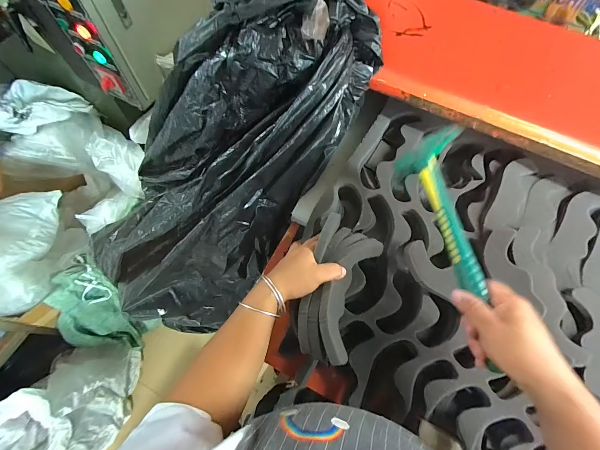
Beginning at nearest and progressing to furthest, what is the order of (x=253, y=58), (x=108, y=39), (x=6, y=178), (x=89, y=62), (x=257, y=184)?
(x=253, y=58) < (x=257, y=184) < (x=108, y=39) < (x=89, y=62) < (x=6, y=178)

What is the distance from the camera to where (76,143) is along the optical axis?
1111 millimetres

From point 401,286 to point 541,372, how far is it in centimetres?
21.5

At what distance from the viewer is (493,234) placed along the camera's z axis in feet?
1.490

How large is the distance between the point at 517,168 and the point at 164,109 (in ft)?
2.235

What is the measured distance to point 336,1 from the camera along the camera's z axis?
0.412 meters

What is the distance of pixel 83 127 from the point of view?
106.1cm

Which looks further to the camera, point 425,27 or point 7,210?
point 7,210

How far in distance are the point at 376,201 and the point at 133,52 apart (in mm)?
735

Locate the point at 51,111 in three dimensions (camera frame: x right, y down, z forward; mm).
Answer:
(-888, -408, 1026)

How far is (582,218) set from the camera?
47.8 cm

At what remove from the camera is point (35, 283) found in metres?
0.810

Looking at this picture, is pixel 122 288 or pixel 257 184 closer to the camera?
pixel 257 184

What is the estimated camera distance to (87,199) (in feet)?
4.242

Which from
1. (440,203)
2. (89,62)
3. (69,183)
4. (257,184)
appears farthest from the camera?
(69,183)

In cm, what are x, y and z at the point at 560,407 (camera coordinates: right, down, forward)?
(24.2, 16.9, 26.6)

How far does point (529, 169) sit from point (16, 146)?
1540 millimetres

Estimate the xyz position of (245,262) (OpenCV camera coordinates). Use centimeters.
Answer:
(-11.1, 7.7, 58.6)

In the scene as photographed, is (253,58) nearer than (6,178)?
Yes

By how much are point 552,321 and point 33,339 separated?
138.9cm

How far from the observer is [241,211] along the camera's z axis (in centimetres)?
49.3

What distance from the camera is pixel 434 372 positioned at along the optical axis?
413mm

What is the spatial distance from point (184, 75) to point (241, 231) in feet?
0.971
